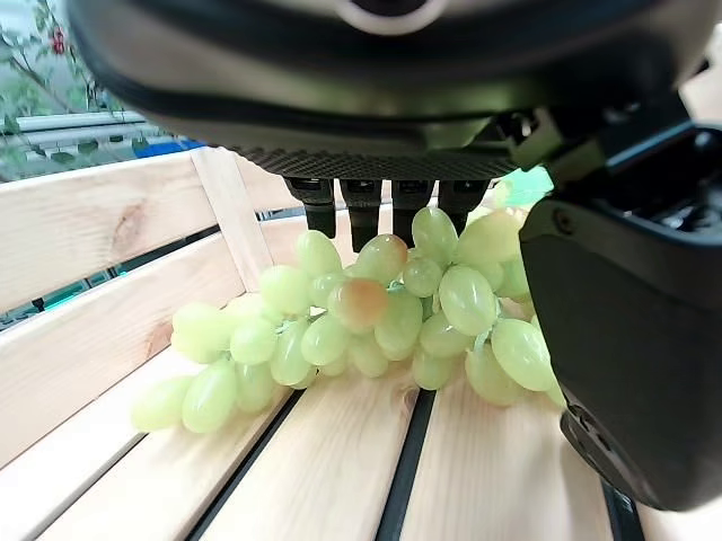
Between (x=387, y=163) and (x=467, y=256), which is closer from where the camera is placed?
(x=387, y=163)

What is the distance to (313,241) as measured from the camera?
154 mm

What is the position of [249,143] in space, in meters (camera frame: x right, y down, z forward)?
(-0.024, -0.026, 0.064)

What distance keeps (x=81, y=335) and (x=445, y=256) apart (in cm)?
23.7

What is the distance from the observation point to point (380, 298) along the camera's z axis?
0.430 ft

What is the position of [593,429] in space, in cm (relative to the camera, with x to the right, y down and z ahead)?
(4.8, 3.3, 7.6)

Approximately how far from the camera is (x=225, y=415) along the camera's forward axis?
5.41 inches

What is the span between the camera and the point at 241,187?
12.44 inches

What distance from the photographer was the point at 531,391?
0.441 ft

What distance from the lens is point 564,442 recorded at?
0.392ft

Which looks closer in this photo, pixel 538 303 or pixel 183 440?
pixel 538 303

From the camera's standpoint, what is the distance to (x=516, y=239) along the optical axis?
0.131 metres

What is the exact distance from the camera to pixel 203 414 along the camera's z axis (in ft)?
0.429

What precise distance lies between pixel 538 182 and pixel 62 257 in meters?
0.278

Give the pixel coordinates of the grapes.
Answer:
(372, 328)

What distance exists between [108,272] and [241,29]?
10.32 inches

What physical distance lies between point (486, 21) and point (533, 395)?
0.129 metres

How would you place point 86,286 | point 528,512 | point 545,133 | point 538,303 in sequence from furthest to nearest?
1. point 86,286
2. point 528,512
3. point 538,303
4. point 545,133
